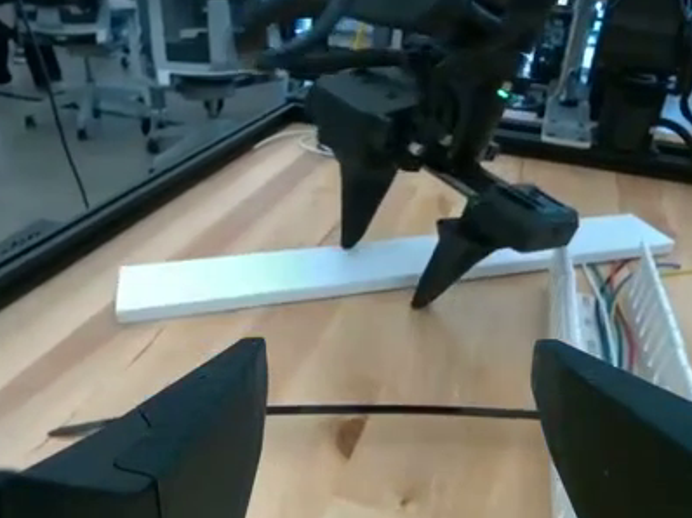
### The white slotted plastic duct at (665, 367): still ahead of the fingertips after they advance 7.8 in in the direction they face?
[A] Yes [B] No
B

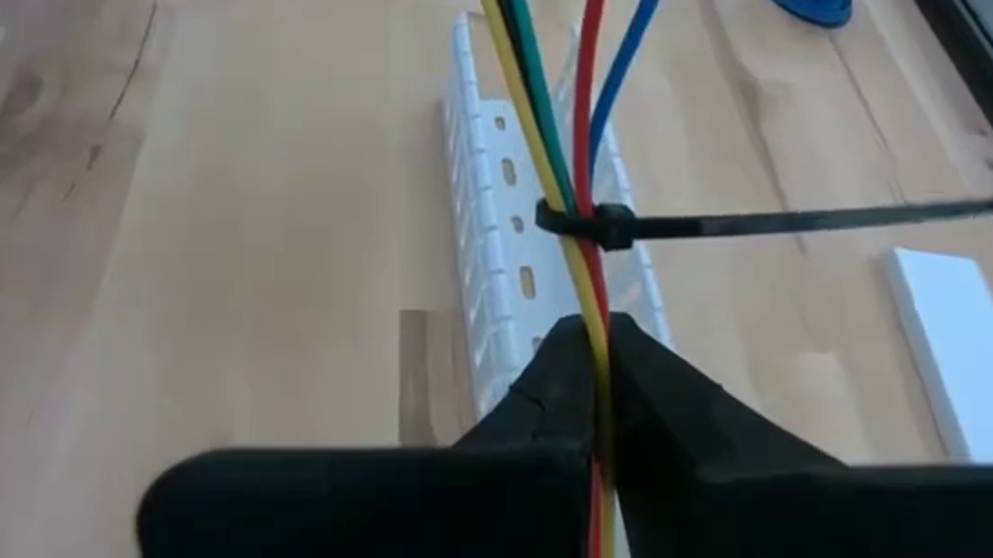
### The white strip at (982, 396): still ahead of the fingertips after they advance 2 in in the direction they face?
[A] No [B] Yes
B

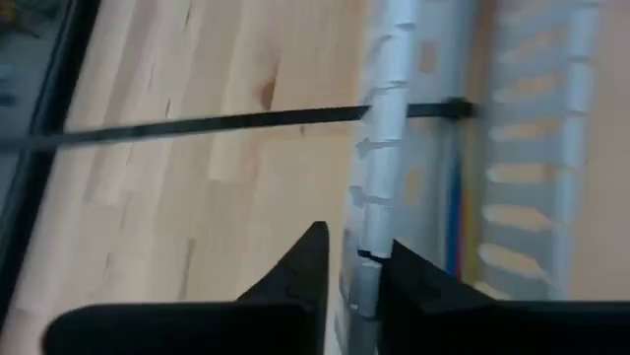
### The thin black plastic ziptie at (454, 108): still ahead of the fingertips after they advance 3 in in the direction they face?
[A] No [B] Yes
B

